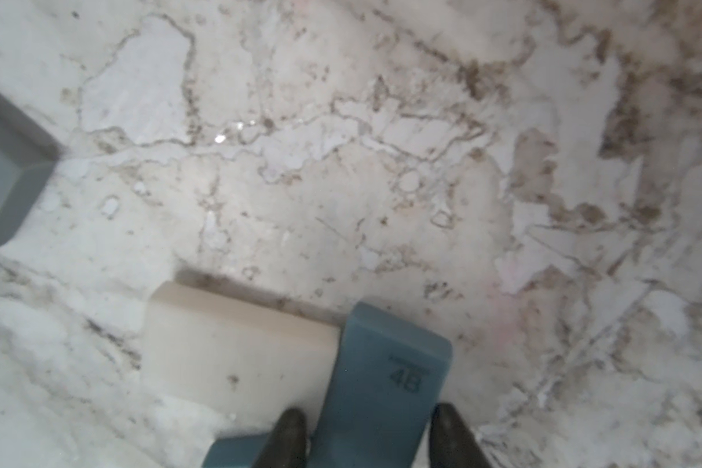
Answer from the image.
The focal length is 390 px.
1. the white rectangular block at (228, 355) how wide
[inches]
around 1.0 in
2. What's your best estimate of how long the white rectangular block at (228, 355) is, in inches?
around 1.8 in
